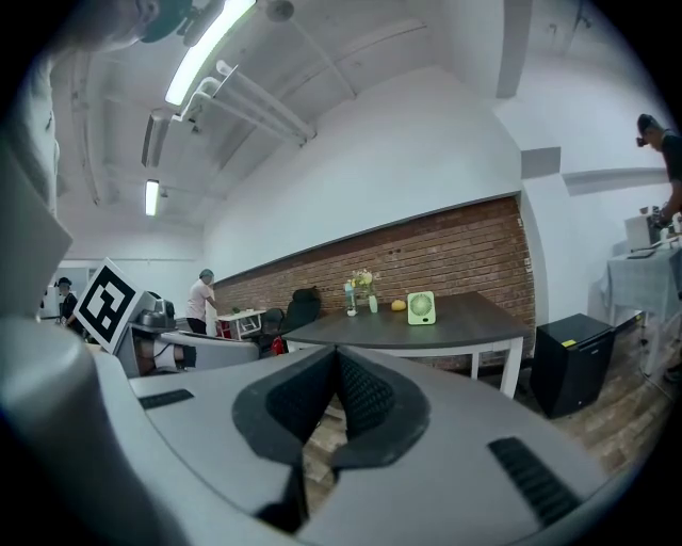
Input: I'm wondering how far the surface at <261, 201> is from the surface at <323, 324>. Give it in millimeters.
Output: about 2025 millimeters
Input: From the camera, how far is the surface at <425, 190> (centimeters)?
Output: about 108.4 centimeters
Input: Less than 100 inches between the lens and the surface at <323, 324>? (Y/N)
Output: Y
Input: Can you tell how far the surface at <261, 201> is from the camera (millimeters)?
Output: about 2159 millimeters
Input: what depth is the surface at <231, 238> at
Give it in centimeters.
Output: about 267.8 centimeters
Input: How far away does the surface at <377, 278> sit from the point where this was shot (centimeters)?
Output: about 144.6 centimeters
